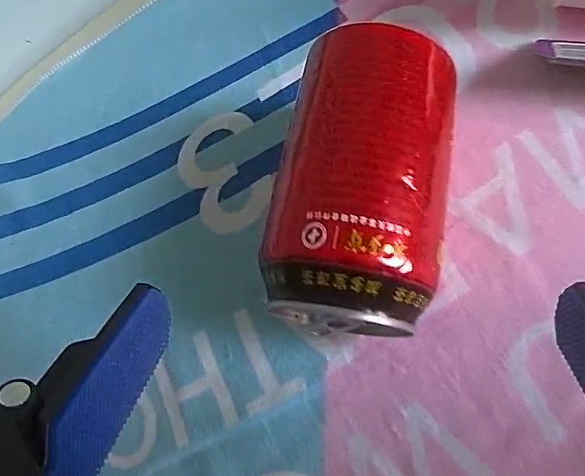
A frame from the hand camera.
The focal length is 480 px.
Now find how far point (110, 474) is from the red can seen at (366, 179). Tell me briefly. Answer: 197 mm or so.
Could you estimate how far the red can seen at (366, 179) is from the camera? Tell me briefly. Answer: Roughly 150 mm from the viewpoint.
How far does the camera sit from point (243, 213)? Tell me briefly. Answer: 235 mm, roughly.
